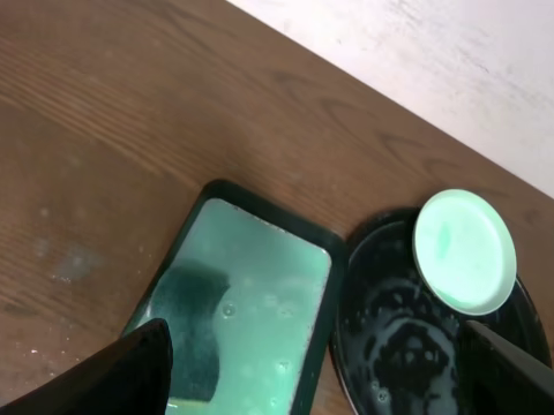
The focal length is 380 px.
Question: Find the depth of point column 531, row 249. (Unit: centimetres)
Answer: About 62.3 centimetres

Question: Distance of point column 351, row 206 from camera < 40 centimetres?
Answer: Nope

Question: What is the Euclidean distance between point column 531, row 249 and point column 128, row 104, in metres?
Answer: About 0.681 metres

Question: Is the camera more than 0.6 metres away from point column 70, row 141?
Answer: Nope

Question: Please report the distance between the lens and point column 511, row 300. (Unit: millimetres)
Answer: About 542 millimetres

